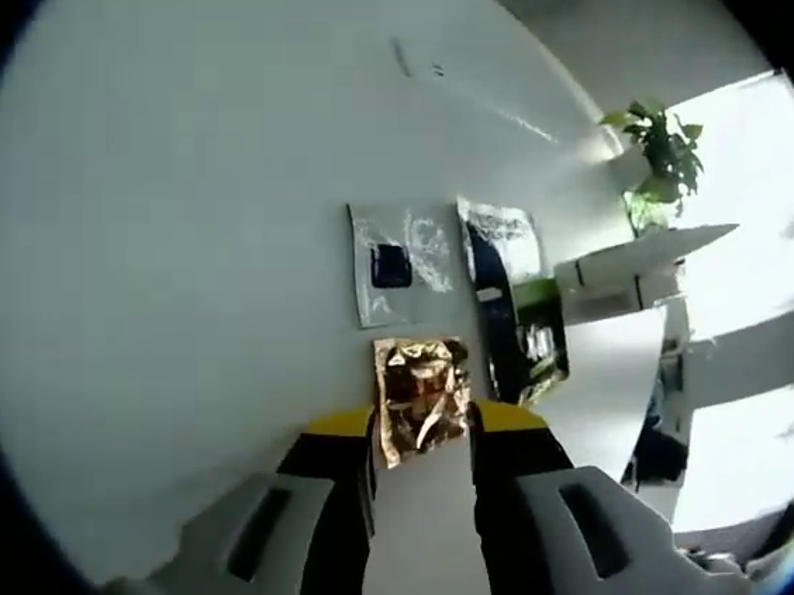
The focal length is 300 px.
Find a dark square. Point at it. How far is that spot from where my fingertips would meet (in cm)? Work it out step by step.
Where the fingertips would meet: at (420, 383), depth ≈ 12.4 cm
Dark square: at (400, 265), depth ≈ 15.5 cm
Forward = object depth - fingertip depth = 15.5 - 12.4 = 3.1 cm
Right of the fingertips ≈ -1.1 cm
Down from the fingertips ≈ -5.2 cm
Total distance = √(forward² + right² + down²) = √(3.1² + (-1.1)² + (-5.2)²) = 6.2 cm
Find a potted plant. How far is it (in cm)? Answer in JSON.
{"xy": [658, 156], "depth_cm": 65.6}
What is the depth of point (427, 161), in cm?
19.0
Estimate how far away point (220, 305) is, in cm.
9.5
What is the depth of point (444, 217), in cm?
18.7
